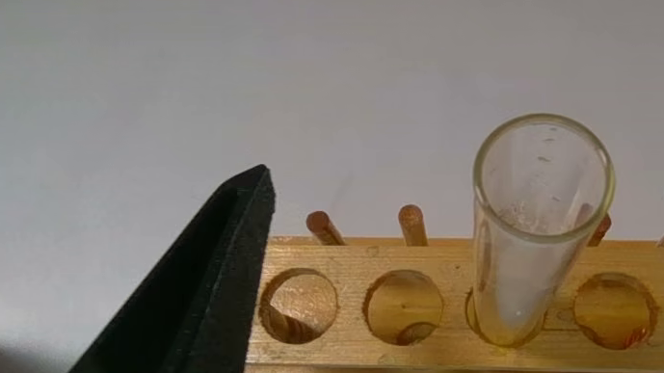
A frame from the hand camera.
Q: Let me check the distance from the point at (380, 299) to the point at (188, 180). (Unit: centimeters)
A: 15.9 cm.
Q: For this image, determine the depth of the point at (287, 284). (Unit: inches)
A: 7.7 in.
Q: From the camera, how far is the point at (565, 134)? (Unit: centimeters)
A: 8.1 cm.
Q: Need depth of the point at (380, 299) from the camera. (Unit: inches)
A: 7.3 in.
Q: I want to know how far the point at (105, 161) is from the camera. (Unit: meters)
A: 0.331 m.
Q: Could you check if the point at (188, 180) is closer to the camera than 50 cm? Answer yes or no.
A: Yes.
